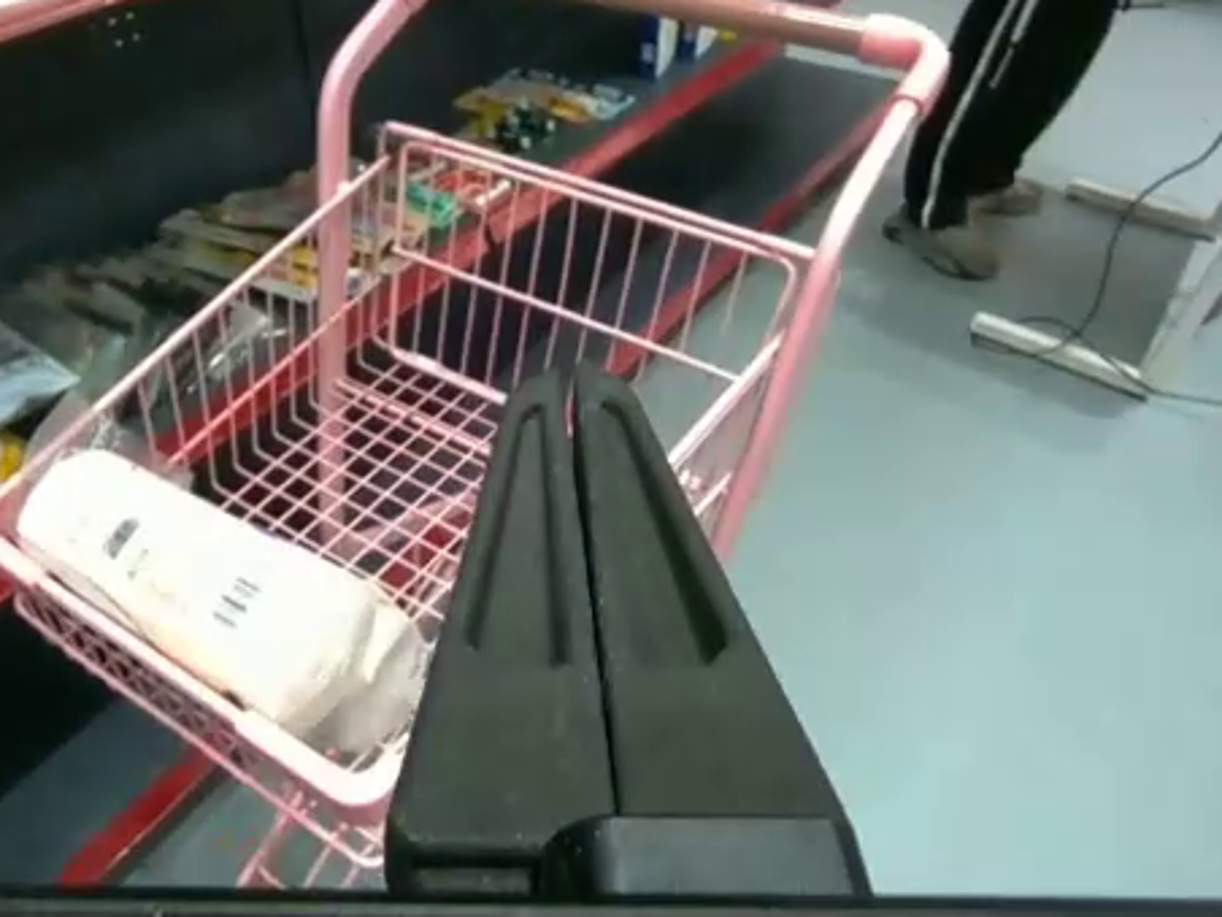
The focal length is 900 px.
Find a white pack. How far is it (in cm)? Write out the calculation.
Position in the image: (212, 593)
Opposite edges: (183, 666), (261, 533)
Size in pixels = √((261 − 183)² + (666 − 533)²) = 154 px
Actual size ≈ 7.4 cm
Depth = focal length × actual size ÷ size in pixels = 900 × 7.4 ÷ 154 = 43.2 cm
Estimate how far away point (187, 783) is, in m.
1.036
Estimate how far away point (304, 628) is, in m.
0.431
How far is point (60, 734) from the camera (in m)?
1.027
